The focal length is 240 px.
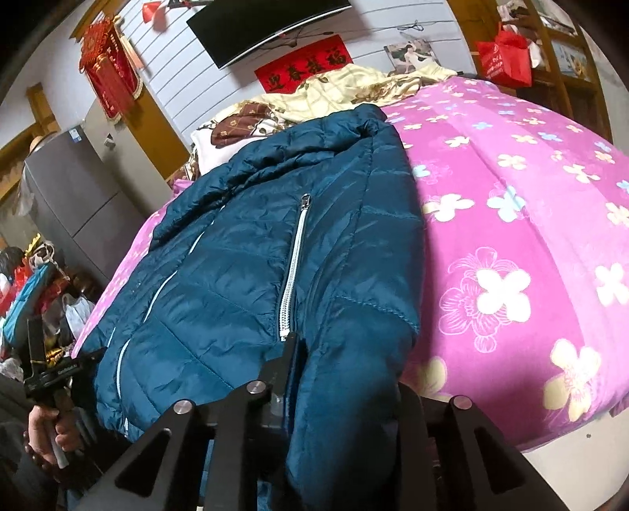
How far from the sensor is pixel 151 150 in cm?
124.7

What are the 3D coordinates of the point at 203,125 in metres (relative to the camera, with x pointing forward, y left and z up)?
(0.891, 0.536, 0.726)

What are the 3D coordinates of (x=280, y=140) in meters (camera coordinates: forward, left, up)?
(0.349, 0.060, 0.227)

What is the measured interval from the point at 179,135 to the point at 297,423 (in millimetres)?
1732

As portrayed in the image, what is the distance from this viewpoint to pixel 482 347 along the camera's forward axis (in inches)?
3.80

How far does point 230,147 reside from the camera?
838 millimetres

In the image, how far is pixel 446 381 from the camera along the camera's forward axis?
0.314 feet

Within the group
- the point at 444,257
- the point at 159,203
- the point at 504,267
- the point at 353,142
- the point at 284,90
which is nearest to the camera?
the point at 504,267

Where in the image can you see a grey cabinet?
(79, 188)

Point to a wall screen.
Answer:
(267, 28)

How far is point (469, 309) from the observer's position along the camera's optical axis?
0.11 meters

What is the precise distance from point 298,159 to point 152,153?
1649 mm

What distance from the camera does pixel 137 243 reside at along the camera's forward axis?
806mm

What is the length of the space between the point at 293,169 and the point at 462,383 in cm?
34.0

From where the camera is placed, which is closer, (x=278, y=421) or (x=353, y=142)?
(x=278, y=421)

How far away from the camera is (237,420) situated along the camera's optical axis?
0.203 feet

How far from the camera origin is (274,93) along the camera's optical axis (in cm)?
92.6

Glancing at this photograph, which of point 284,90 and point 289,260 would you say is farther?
point 284,90

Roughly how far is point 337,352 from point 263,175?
33.8cm
